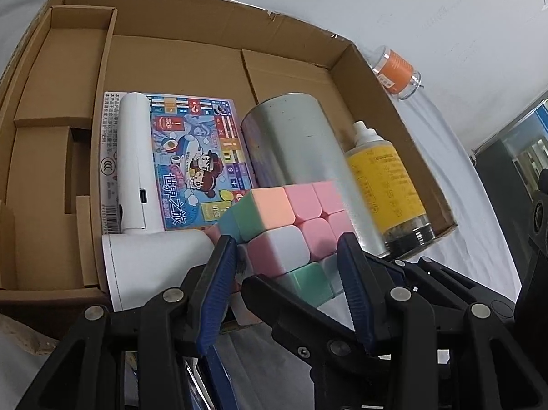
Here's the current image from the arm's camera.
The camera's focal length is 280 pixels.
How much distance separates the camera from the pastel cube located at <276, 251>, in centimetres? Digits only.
11.0
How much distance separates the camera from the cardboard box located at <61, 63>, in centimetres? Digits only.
16.9
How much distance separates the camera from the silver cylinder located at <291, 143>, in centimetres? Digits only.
22.6
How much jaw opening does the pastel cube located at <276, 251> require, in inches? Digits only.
1.0
